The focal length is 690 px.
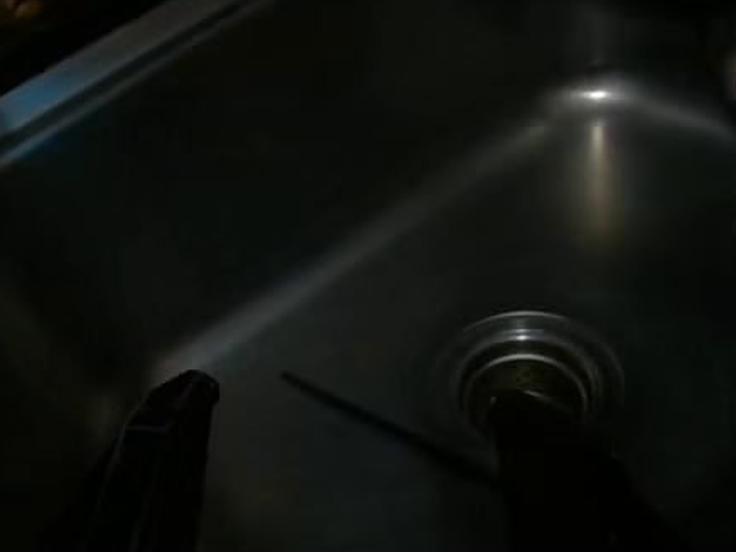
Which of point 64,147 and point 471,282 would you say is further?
point 471,282

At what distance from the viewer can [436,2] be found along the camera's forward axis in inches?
16.65

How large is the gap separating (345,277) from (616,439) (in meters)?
0.195

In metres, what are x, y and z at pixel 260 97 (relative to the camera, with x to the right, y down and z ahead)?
(-0.061, -0.101, 0.385)

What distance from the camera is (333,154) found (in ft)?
1.412

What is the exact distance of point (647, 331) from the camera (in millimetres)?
415

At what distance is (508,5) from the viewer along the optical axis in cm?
45.4

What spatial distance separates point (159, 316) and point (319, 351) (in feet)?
0.339

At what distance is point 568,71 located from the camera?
501mm

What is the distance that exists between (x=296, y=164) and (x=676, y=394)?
0.255 m

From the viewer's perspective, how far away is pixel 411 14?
0.417 meters

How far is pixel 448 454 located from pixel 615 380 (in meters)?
0.106

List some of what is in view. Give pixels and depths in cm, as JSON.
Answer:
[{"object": "drain", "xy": [525, 375], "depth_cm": 41.3}]

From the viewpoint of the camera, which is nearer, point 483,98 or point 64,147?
point 64,147

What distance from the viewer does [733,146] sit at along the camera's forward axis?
46.7 centimetres

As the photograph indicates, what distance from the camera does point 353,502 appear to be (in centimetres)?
37.2

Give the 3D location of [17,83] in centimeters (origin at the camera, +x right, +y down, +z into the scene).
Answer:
(-17.6, -9.7, 33.1)

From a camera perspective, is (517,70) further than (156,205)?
Yes
